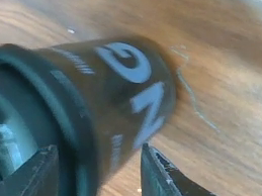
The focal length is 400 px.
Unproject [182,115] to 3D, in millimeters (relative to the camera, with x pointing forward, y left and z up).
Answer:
(244, -31, -11)

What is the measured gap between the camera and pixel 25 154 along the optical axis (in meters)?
0.159

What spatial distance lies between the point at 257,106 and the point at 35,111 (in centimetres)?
12.1

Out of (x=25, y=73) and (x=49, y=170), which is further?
(x=25, y=73)

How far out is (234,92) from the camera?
22.1cm

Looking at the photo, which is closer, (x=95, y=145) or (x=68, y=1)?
(x=95, y=145)

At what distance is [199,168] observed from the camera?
0.248 meters

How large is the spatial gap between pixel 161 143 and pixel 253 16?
0.326 feet

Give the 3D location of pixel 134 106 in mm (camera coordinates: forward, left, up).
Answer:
(191, -1, -4)

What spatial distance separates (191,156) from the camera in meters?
0.249

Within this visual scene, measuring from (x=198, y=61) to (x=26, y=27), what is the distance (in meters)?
0.142

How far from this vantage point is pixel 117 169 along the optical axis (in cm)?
18.6

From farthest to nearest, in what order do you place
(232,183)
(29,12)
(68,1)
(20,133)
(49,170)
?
(29,12), (68,1), (232,183), (20,133), (49,170)

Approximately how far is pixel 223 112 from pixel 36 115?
4.55 inches

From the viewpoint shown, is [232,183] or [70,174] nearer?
[70,174]

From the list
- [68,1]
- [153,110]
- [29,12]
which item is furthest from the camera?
[29,12]

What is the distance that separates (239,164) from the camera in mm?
232

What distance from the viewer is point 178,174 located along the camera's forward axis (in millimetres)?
117

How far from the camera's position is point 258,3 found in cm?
19.9

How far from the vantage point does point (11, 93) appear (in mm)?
156

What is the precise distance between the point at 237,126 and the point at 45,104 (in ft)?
0.383

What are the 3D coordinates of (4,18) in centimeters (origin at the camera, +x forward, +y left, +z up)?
(31.1, 10.1, 6.3)

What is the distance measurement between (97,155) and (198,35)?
9.8 centimetres
